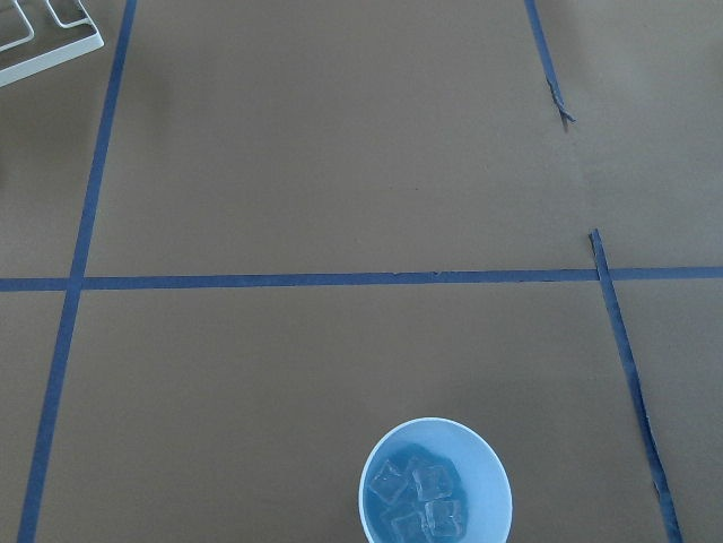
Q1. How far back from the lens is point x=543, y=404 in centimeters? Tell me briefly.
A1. From the lens, point x=543, y=404 is about 36.8 cm away.

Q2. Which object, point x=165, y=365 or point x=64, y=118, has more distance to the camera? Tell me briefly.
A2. Of point x=165, y=365 and point x=64, y=118, the one sitting further away is point x=64, y=118.

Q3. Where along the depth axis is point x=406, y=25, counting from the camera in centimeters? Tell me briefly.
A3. From the lens, point x=406, y=25 is about 51.8 cm away.

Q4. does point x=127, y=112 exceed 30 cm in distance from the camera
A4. Yes.

